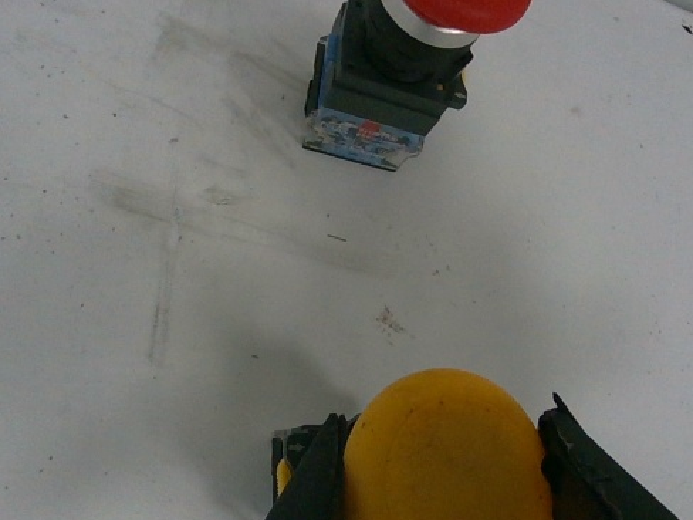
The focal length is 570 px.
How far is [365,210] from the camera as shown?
0.598 feet

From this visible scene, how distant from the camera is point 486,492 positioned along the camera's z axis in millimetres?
85

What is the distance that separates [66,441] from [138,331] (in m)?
0.03

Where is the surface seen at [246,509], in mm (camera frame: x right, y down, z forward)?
(-26, 65, 144)

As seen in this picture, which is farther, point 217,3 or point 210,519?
point 217,3

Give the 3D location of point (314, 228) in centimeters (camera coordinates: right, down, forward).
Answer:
(-1.0, -1.0, 17.5)

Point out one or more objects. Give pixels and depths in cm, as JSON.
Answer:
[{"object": "yellow button", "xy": [445, 496], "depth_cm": 8.4}]

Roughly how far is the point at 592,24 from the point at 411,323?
163mm

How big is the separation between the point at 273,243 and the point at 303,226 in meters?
0.01

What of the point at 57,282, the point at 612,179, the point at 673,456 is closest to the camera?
the point at 57,282

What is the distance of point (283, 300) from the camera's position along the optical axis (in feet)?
0.54

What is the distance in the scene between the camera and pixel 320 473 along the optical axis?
79 millimetres

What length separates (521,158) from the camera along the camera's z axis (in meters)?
0.21

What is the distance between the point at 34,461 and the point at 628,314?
7.61 inches

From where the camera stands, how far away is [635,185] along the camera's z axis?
0.22 metres

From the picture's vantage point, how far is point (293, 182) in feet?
0.58

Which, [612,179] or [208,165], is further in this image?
[612,179]

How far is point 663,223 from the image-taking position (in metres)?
0.22
